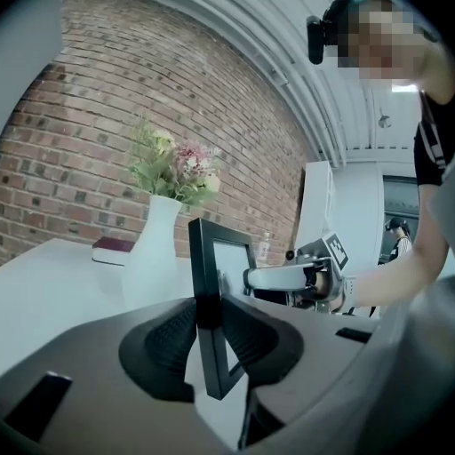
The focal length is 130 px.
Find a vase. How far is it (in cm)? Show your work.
Pixel: (154, 249)
Edge pixels: (131, 250), (175, 258)
Span in the image = √((175 − 131)² + (258 − 250)²) = 45 px
Real span ≈ 7.5 cm
Depth = focal length × real span ÷ span in the image = 130 × 7.5 ÷ 45 = 21.7 cm
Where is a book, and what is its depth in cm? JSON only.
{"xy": [113, 251], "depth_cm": 33.4}
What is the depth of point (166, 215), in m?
0.217
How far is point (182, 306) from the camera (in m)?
0.086
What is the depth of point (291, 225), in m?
1.342
